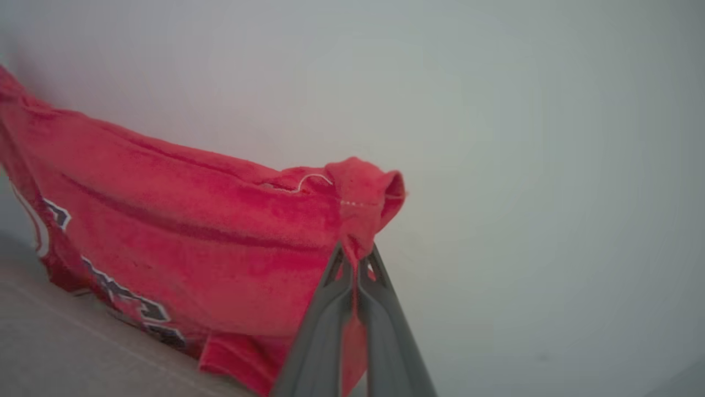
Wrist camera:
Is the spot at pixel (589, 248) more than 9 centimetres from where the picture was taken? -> Yes.
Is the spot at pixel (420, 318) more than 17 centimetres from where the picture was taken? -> Yes.
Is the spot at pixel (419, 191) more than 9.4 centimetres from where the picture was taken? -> Yes.
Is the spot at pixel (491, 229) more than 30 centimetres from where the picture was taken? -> No.
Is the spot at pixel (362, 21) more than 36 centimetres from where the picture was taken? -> No.
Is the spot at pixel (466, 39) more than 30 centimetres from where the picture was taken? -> No.
